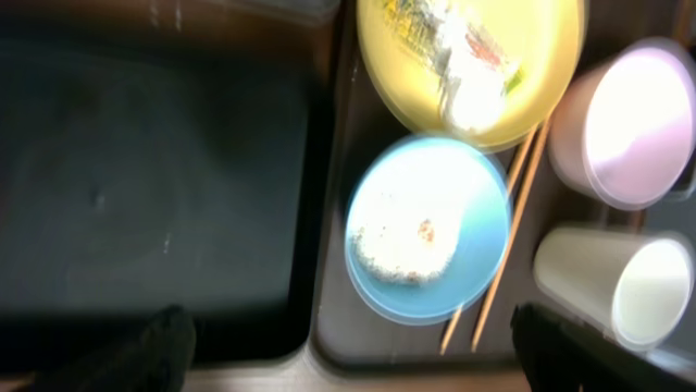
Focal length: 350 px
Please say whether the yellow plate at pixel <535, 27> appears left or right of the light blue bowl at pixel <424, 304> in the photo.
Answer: right
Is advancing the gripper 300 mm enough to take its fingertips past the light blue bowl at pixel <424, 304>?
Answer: yes
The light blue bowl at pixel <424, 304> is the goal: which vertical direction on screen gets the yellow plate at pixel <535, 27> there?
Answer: down
